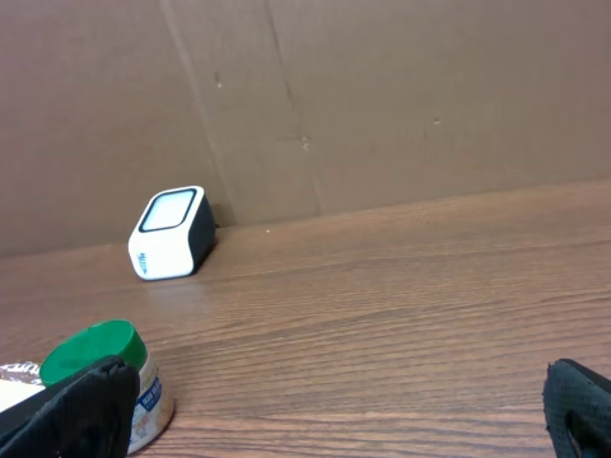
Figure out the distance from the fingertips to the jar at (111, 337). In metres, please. Roughly 0.286 m.
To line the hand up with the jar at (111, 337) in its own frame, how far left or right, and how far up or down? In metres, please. Left: 0.182 m and down: 0.134 m.
